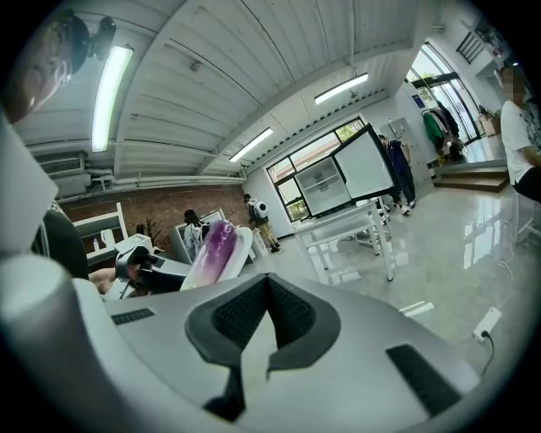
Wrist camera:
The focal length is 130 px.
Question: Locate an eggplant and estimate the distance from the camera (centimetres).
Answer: (212,248), 18 cm

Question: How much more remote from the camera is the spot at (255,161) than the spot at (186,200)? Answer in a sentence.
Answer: The spot at (255,161) sits 154 cm further back.

